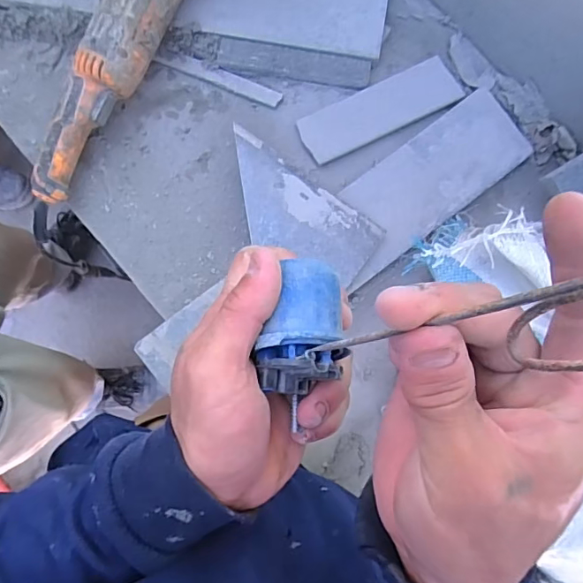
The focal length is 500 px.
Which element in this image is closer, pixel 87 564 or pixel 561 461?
pixel 561 461

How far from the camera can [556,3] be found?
44.8 cm

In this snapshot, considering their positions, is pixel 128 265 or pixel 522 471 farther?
pixel 128 265

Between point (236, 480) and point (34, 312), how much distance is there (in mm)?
1177

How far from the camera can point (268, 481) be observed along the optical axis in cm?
24.0

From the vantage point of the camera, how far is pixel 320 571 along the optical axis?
28.2 centimetres

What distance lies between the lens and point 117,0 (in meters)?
0.47

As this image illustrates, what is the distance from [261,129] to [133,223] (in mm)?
174

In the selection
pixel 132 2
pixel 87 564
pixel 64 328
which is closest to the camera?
pixel 87 564

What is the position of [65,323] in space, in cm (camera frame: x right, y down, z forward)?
(-57.1, 8.2, 125.4)

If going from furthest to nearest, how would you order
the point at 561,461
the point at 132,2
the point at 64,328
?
the point at 64,328, the point at 132,2, the point at 561,461

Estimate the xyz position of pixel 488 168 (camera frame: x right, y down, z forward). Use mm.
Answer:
(214, -134, 539)

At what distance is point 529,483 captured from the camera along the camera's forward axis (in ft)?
0.53

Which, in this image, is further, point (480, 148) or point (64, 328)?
point (64, 328)

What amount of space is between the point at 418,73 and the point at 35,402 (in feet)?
1.92

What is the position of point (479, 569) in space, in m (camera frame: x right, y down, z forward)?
(0.063, 0.093, 0.166)

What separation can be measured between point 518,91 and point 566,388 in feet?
1.58

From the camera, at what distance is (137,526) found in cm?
22.0

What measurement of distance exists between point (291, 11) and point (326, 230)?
247mm

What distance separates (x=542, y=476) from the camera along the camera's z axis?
0.16 metres

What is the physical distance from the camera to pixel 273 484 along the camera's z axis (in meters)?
0.24

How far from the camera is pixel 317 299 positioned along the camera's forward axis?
22.3cm

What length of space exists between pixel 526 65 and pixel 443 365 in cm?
48.9
